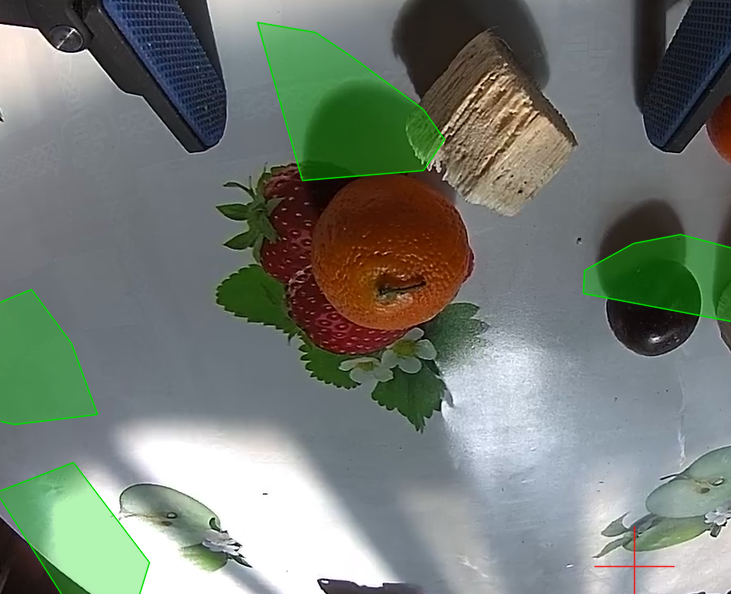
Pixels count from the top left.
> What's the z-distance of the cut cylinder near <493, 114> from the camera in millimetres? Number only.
82
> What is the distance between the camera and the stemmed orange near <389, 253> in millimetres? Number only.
101
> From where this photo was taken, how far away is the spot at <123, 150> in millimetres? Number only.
123
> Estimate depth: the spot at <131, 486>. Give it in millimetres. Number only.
212
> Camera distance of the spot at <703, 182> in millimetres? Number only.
108
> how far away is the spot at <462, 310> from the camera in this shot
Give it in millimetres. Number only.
140
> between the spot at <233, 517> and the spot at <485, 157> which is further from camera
spot at <233, 517>
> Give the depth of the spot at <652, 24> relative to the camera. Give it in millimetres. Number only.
89
